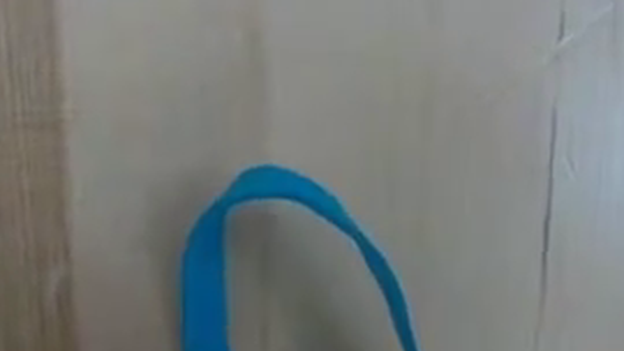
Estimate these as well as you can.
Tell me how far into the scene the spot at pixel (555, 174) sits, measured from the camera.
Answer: 12 centimetres.
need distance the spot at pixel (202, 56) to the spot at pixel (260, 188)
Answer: 2 centimetres.
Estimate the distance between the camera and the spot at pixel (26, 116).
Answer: 10 centimetres.
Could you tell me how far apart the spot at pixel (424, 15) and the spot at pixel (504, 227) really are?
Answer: 3 centimetres.
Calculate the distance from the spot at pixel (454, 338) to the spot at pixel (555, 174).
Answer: 3 centimetres.
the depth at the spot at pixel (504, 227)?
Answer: 12 centimetres.
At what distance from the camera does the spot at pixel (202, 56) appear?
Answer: 11 centimetres.
